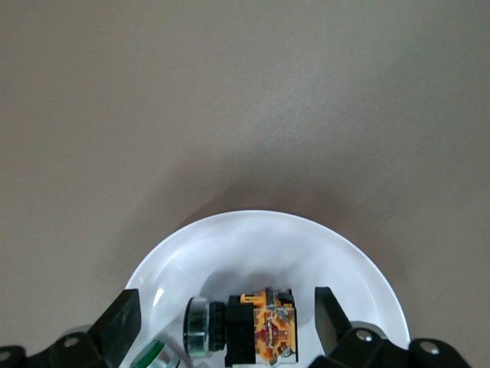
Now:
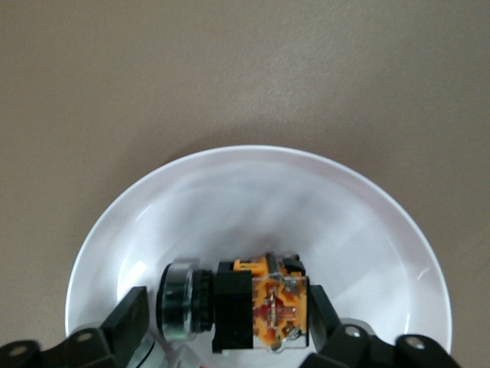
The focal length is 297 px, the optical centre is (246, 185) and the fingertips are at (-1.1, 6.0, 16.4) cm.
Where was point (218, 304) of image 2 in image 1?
[229, 329]
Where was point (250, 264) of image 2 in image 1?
[253, 298]
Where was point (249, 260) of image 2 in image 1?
[252, 294]
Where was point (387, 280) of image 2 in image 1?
[361, 307]
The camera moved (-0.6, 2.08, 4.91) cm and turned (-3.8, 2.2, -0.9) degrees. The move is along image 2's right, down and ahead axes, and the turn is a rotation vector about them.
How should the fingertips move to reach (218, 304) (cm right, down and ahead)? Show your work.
Match in image 1: (229, 329)
Lens distortion: small
With the camera's turn undone = (229, 329) rotated by (3.8, -2.2, 0.9) degrees = (216, 305)
Parallax in x = 216 - 218 = -2 px, too small to triangulate
Estimated depth ≈ 13.3 cm
Right of the camera = (x - centre x) · depth / focal length = (218 - 246) · 13.3 / 297 = -1.3 cm
Down from the camera = (y - centre y) · depth / focal length = (304 - 185) · 13.3 / 297 = 5.3 cm
Offset = (right, down, depth) - fingertips = (-1.3, 5.3, 13.3) - (-1.1, 6.0, 16.4) = (-0.2, -0.7, -3.1) cm
Would the fingertips close on that exact spot? maybe
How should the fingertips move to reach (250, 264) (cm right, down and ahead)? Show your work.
Match in image 1: (253, 298)
Lens distortion: small, but the point shifts too little to triangulate reliably
Estimated depth ≈ 14.7 cm
Right of the camera = (x - centre x) · depth / focal length = (250 - 246) · 14.7 / 297 = 0.2 cm
Down from the camera = (y - centre y) · depth / focal length = (264 - 185) · 14.7 / 297 = 3.9 cm
Offset = (right, down, depth) - fingertips = (0.2, 3.9, 14.7) - (-1.1, 6.0, 16.4) = (1.3, -2.1, -1.7) cm
Would the fingertips close on that exact spot? no
